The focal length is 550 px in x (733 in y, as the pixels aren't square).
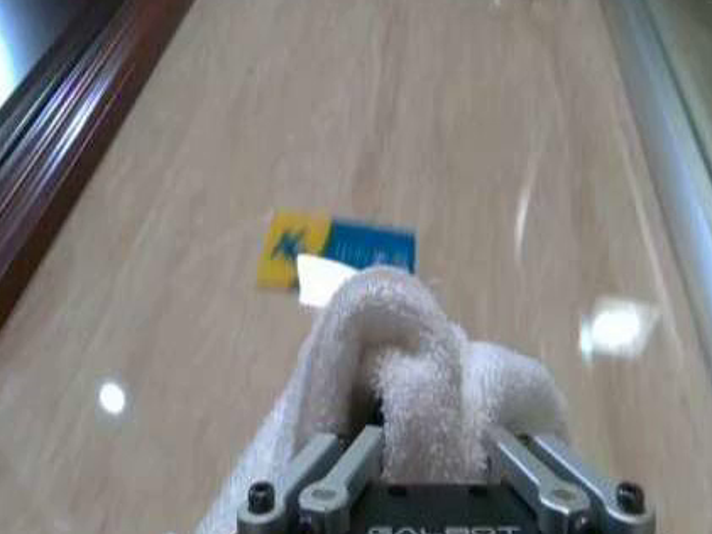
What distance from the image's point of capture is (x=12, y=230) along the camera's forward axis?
406mm

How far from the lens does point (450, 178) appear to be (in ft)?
1.583

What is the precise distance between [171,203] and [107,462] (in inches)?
6.87

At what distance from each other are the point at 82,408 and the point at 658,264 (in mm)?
428

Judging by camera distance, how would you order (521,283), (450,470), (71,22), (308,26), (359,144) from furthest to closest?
(71,22) > (308,26) > (359,144) > (521,283) > (450,470)

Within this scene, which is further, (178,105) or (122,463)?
(178,105)

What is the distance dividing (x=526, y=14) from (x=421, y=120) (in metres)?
0.245

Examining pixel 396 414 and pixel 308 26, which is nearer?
pixel 396 414

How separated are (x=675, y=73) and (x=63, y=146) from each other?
579 mm

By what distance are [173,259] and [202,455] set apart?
0.433 feet

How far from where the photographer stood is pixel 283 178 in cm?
47.5

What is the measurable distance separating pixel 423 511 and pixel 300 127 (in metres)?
0.413

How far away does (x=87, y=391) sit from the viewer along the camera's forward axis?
0.357m

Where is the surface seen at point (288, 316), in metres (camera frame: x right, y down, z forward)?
(-0.046, 0.026, 0.392)

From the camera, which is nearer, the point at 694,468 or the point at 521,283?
the point at 694,468

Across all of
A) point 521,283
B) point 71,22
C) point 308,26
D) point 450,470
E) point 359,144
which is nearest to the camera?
point 450,470

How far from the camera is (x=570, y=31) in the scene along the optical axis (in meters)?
0.653

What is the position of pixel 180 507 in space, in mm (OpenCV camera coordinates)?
(-96, 100, 315)

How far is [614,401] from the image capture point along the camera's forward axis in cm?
35.7

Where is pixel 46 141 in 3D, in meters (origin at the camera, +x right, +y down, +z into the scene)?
(-0.252, -0.078, 0.466)

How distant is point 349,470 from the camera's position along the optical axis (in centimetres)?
14.2

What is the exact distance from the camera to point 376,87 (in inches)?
22.05

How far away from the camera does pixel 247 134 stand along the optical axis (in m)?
0.509
